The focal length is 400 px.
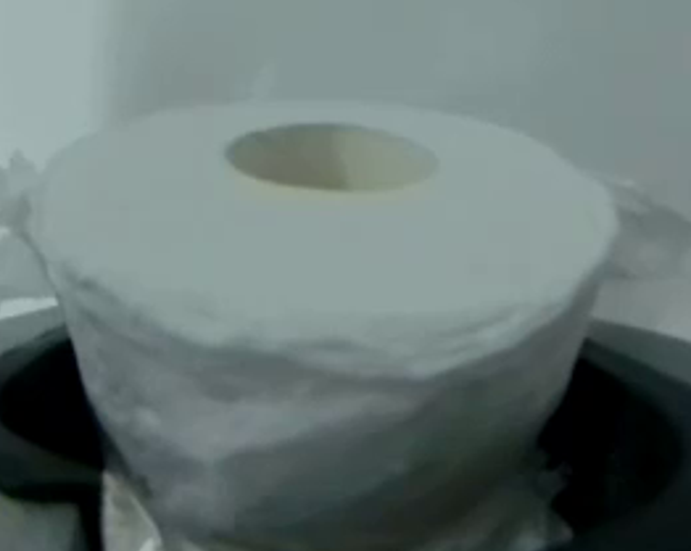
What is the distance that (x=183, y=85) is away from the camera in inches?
8.53

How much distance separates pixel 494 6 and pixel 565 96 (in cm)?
5.2

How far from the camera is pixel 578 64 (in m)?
0.14

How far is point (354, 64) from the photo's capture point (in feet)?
0.57

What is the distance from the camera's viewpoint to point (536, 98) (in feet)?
0.52

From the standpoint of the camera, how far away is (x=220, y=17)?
188mm

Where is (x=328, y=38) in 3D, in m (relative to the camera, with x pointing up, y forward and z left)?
(0.116, 0.173, 0.008)

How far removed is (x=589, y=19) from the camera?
0.436ft

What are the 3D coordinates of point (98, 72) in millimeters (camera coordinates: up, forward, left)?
(134, 232, 182)

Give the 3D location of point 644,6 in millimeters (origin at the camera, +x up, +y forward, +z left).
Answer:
(102, 123, -135)

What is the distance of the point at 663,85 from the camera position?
0.452 ft

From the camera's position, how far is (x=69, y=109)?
25.5cm

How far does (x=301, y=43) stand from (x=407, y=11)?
0.06 meters

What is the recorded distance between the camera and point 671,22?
0.403 ft

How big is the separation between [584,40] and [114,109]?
0.29 metres

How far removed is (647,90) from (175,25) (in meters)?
0.26

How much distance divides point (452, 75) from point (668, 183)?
0.383ft
